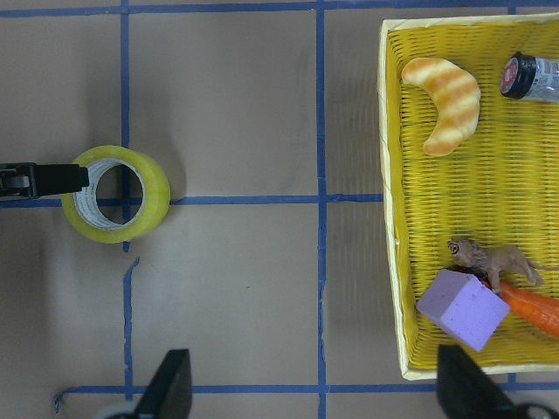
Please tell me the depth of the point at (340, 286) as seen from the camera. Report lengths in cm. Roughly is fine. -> 50 cm
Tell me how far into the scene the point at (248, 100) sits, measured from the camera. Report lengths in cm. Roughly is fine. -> 50 cm
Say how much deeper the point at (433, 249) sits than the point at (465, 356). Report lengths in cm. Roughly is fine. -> 35 cm
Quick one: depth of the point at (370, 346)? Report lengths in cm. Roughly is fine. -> 50 cm
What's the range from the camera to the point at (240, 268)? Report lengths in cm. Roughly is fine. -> 50 cm
